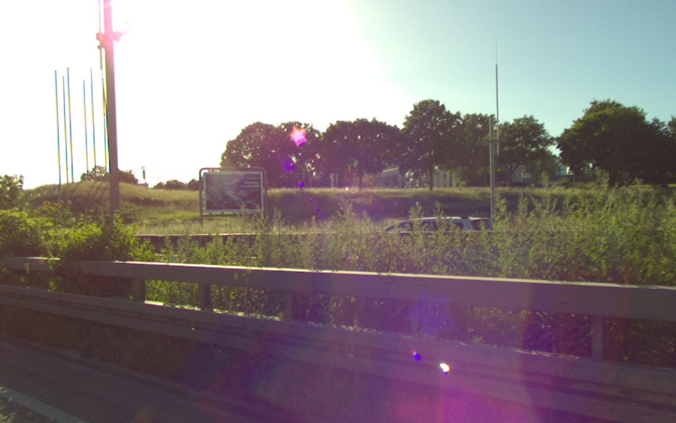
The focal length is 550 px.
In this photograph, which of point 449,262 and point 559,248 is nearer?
point 559,248

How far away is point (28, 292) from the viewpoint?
25.8ft

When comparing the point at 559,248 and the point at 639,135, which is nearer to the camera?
the point at 559,248

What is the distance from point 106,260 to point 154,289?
0.72 meters

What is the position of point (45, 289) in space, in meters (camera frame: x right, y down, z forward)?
(-4.05, 1.05, 7.54)

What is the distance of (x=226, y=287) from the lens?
625cm

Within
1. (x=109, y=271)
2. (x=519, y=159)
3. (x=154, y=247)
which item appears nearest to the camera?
(x=109, y=271)

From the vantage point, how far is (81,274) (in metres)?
7.15

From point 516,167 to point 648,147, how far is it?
1723 cm

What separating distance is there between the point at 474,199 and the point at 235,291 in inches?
2678

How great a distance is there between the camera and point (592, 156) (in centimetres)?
6502

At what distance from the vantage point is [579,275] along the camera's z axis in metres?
4.03

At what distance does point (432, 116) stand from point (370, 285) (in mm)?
78401

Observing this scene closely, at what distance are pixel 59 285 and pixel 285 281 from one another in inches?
178

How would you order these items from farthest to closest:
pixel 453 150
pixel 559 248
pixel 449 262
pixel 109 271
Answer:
pixel 453 150 > pixel 109 271 > pixel 449 262 > pixel 559 248

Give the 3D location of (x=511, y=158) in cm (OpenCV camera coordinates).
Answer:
(2237, -661, 7166)

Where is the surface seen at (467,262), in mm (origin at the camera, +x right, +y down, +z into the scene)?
(1174, 444, 4998)

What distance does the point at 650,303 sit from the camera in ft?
10.3

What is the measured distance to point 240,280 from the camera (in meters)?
5.25

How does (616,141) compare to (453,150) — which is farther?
(453,150)

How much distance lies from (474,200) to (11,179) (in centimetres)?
6396

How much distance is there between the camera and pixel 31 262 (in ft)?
27.1

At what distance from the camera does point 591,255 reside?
12.7ft
